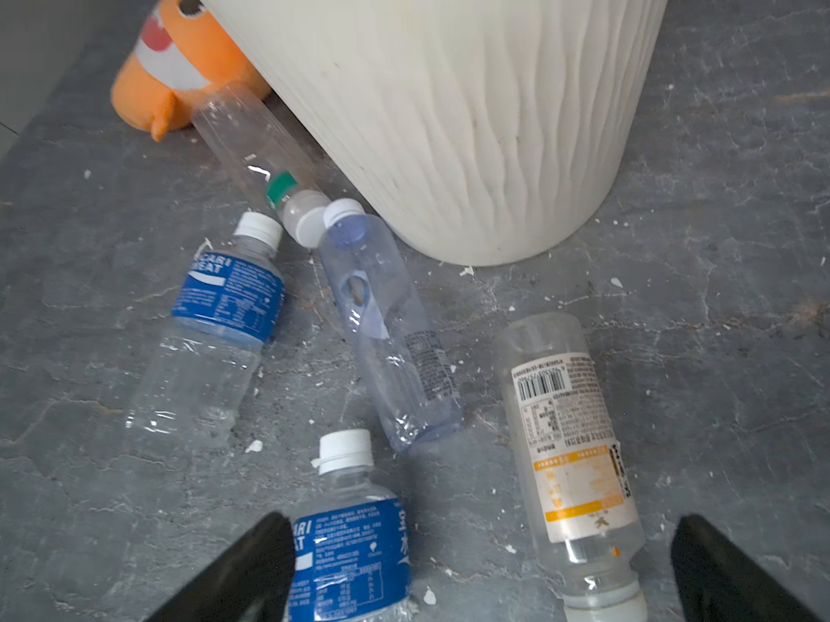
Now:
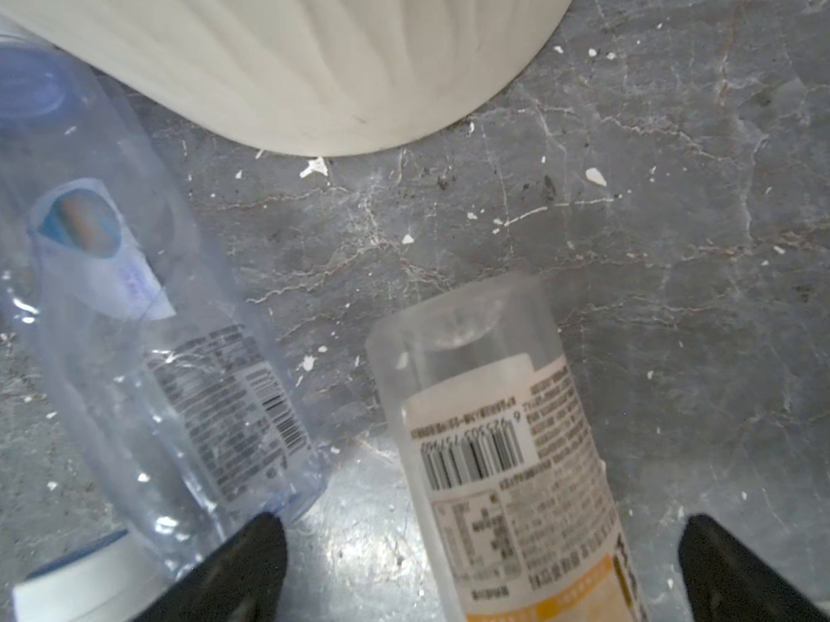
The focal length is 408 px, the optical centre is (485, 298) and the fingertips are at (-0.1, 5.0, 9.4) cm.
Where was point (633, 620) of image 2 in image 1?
[619, 484]
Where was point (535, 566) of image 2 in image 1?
[568, 435]
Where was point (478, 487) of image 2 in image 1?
[543, 397]
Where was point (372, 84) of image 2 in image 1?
[508, 232]
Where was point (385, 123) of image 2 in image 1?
[508, 251]
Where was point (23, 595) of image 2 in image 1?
[326, 440]
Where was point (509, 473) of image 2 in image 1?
[558, 392]
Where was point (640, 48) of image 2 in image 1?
[641, 221]
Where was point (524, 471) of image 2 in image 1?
[565, 392]
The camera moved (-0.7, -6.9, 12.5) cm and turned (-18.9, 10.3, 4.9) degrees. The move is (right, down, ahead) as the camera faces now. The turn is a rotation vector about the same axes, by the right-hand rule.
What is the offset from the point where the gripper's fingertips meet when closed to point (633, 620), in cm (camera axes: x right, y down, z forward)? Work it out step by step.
Match in image 1: (619, 484)
Lens distortion: small
With the camera's turn undone = (619, 484) rotated by (18.9, -10.3, -4.9) degrees = (542, 326)
Disparity in y = 326 - 620 = -294 px
Pixels from centre = 326 - 298 = 28 px
Depth = (focal length × move down - pixels from centre × move ahead) / disparity = (408 × (-6.9) - 28 × 12.5) / (-294) = (-2815.2 - 350) / (-294) = -3165.2 / (-294) = 10.8 cm
Right of the camera ≈ 4.0 cm
Down from the camera ≈ 8.0 cm
Offset = (right, down, depth) - fingertips = (4.0, 8.0, 10.8) - (-0.1, 5.0, 9.4) = (4.1, 3.0, 1.4) cm
Would closing now pinch that exact spot? no
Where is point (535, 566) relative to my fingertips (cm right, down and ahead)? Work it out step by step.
Match in image 1: (568, 435)
Lens distortion: small
With the camera's turn undone = (568, 435) rotated by (18.9, -10.3, -4.9) degrees = (496, 290)
Disparity in y = 290 - 566 = -276 px
Pixels from centre = 290 - 298 = -8 px
Depth = (focal length × move down - pixels from centre × move ahead) / disparity = (408 × (-6.9) - (-8) × 12.5) / (-276) = (-2815.2 - (-100)) / (-276) = -2715.2 / (-276) = 9.8 cm
Right of the camera ≈ 1.2 cm
Down from the camera ≈ 6.1 cm
Offset = (right, down, depth) - fingertips = (1.2, 6.1, 9.8) - (-0.1, 5.0, 9.4) = (1.3, 1.1, 0.4) cm
Would closing now pinch that exact spot? maybe
